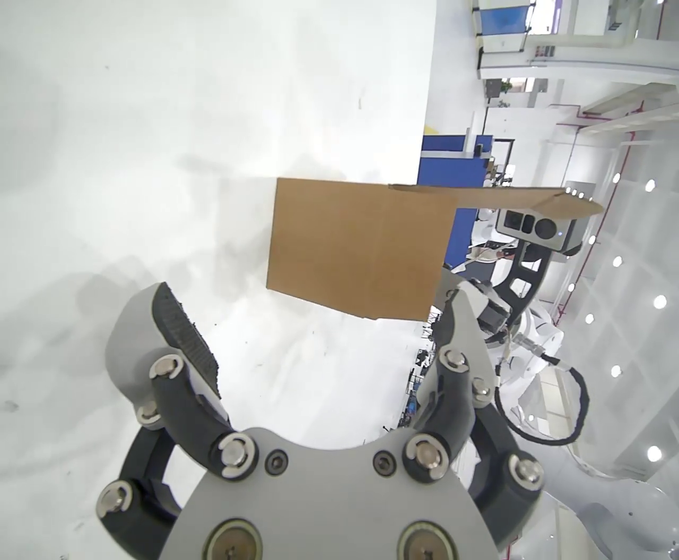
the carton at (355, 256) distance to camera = 16.1 cm
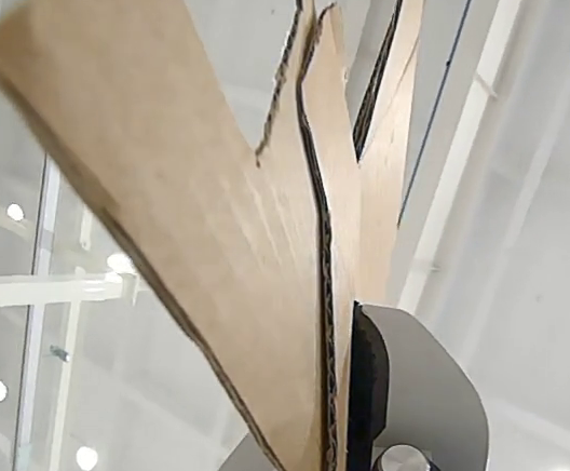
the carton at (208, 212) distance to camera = 6.0 cm
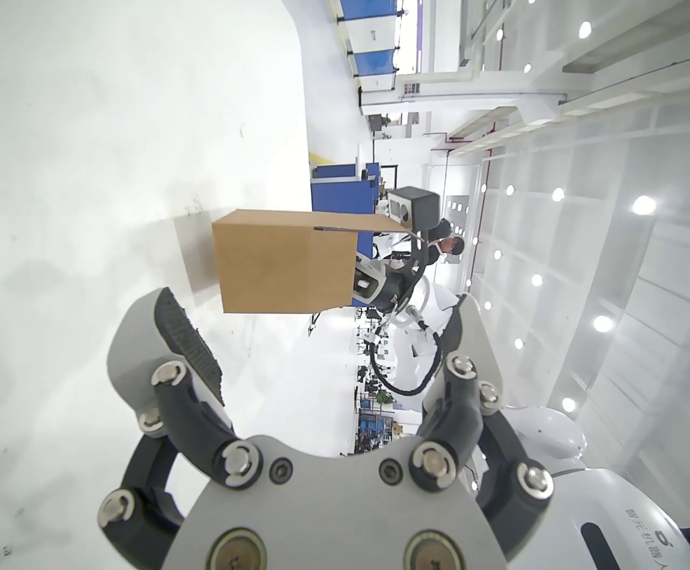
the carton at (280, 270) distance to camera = 21.4 cm
